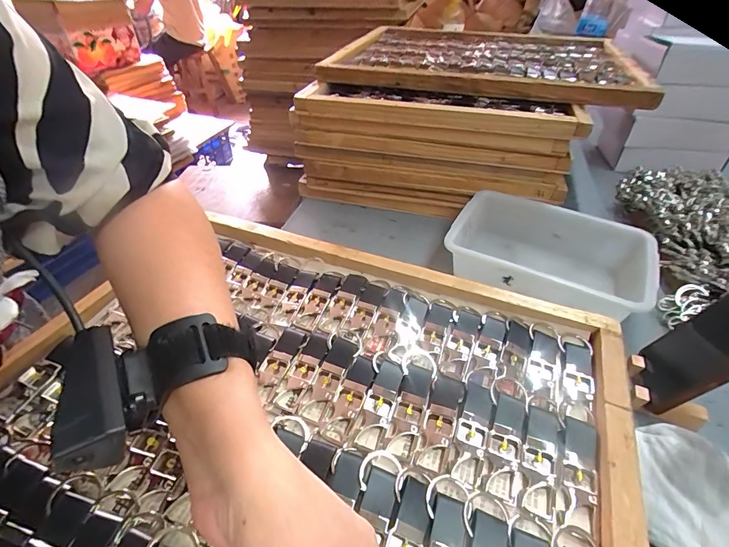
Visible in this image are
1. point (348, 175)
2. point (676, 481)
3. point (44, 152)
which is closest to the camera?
point (44, 152)

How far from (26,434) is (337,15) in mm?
1227

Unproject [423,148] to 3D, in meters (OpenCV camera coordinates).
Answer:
(0.088, -0.187, 0.566)

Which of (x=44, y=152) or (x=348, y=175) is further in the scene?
(x=348, y=175)

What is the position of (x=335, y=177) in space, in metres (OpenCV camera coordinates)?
(-0.047, -0.158, 0.628)

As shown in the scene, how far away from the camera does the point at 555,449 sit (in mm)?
277

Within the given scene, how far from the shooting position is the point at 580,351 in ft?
1.13

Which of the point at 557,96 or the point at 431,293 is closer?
the point at 431,293

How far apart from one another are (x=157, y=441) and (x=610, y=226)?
1.832 ft

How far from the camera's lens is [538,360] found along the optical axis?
336 mm

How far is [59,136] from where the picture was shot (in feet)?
0.68

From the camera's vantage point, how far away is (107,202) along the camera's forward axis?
0.772ft

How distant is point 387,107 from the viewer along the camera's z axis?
0.54m

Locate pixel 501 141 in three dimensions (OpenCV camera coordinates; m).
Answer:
(0.190, -0.184, 0.528)

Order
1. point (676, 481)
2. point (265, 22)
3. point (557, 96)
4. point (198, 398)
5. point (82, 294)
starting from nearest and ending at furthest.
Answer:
point (198, 398) → point (676, 481) → point (82, 294) → point (557, 96) → point (265, 22)

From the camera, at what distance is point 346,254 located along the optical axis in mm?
430

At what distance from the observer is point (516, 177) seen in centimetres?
55.5

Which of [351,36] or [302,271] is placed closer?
[302,271]

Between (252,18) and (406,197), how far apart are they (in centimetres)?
94.4

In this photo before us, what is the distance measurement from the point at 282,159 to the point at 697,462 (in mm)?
1408

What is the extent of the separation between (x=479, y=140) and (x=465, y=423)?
0.40m

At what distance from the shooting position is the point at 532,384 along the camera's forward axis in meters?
0.32

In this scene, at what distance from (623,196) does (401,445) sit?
0.60m
